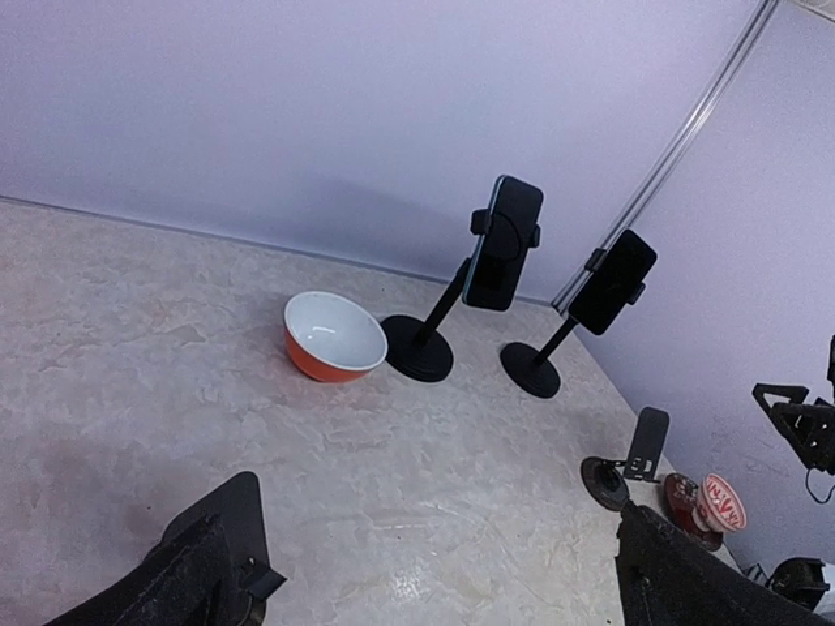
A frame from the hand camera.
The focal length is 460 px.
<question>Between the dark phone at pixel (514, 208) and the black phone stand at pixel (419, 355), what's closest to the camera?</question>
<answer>the dark phone</answer>
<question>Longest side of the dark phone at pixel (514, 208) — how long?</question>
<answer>roughly 14.3 cm</answer>
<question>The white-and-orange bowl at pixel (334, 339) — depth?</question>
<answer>roughly 51.7 cm</answer>
